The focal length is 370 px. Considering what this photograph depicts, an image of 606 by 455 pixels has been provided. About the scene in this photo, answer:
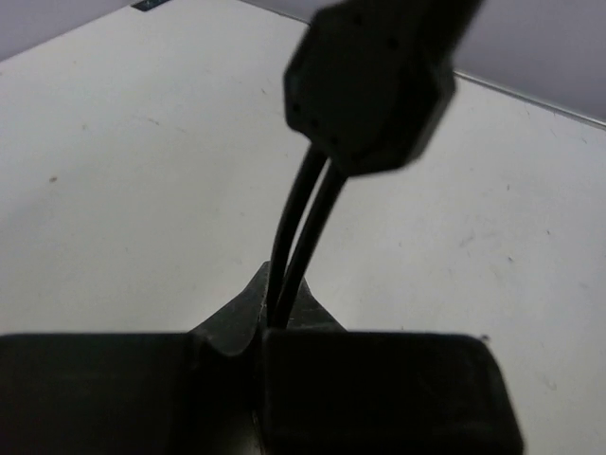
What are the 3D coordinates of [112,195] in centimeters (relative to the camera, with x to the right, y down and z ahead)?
(-16.4, -3.2, 33.1)

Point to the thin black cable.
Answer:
(311, 233)

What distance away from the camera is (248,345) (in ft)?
0.229

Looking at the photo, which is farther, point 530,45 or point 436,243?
point 530,45

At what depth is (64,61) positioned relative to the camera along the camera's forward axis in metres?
0.453

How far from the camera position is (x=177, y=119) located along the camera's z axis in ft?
1.291

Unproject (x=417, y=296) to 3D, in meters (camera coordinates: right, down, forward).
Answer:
(0.092, 0.049, 0.280)

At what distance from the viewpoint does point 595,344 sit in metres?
0.262

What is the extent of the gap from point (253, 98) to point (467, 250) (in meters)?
0.276

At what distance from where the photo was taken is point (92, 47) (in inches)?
18.58

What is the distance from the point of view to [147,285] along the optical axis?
0.280m

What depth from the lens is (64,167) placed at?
1.148 feet

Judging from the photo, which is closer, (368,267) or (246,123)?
(368,267)

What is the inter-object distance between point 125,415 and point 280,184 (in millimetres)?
319

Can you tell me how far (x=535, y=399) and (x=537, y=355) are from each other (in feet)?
0.101

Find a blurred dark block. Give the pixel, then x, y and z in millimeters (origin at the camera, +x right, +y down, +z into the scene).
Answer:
(369,85), at (11, -22, 57)

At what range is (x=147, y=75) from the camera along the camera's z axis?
44.0cm

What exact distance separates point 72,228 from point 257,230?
0.155m

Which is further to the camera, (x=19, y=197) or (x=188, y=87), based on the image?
(x=188, y=87)
